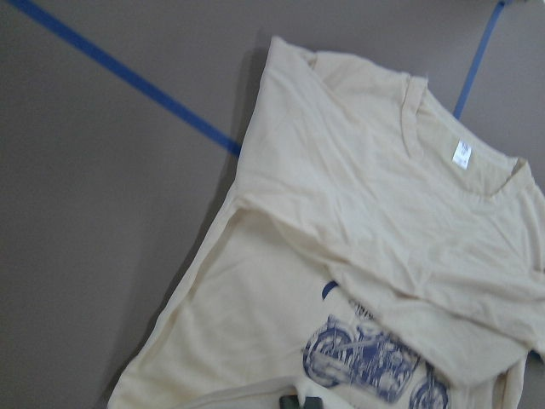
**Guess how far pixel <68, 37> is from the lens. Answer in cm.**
Approximately 29.0 cm.

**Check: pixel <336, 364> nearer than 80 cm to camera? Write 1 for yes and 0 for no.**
1

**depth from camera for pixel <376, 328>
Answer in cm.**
Approximately 36.2 cm.

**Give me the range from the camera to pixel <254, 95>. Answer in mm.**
Approximately 344 mm.

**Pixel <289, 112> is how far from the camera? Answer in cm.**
Approximately 35.0 cm.

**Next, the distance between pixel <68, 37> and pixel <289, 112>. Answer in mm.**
Approximately 181 mm.

